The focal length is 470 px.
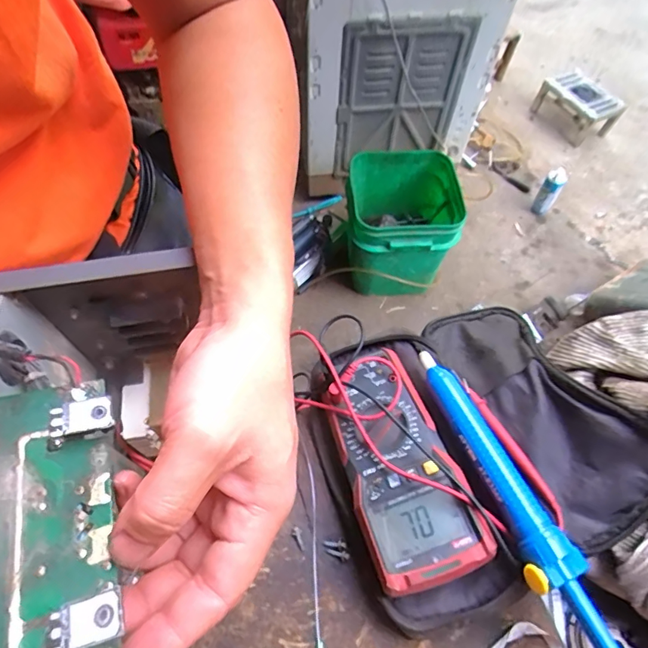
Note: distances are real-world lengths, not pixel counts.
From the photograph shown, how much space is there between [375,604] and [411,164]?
1.27m

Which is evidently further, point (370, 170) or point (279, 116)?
point (370, 170)

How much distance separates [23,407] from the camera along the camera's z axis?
220 mm

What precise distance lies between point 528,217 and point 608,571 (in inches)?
58.50

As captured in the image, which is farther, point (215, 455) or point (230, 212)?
point (230, 212)

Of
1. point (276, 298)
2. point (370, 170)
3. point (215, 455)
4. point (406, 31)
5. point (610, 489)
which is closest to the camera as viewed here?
point (215, 455)

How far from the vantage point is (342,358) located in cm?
45.2

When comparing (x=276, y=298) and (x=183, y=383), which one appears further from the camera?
(x=276, y=298)

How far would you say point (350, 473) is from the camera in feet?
1.23

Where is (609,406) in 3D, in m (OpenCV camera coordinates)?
(0.222, 0.064, 0.363)

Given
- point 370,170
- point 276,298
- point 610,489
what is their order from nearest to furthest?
point 276,298 < point 610,489 < point 370,170

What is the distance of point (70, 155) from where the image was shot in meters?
0.34

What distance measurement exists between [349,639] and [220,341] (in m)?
0.28

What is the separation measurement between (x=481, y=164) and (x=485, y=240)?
1.244ft

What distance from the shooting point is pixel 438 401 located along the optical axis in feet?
1.28

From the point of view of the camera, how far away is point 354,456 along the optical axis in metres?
0.38

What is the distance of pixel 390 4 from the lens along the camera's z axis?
3.940 ft

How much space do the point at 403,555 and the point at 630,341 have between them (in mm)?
260

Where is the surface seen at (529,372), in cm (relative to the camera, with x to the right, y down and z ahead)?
(18.5, 4.4, 41.9)

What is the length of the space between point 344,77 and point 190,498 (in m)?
1.46

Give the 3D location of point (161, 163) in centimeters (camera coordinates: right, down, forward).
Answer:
(-17.0, -16.8, 48.8)

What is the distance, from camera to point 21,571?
182 millimetres

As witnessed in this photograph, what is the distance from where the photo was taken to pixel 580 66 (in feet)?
6.13
